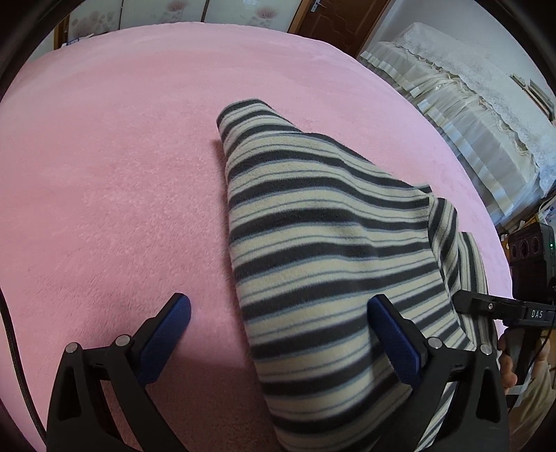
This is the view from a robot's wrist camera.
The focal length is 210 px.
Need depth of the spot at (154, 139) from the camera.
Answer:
13 centimeters
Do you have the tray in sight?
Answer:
No
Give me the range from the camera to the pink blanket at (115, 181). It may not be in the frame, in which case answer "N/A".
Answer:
11 centimeters
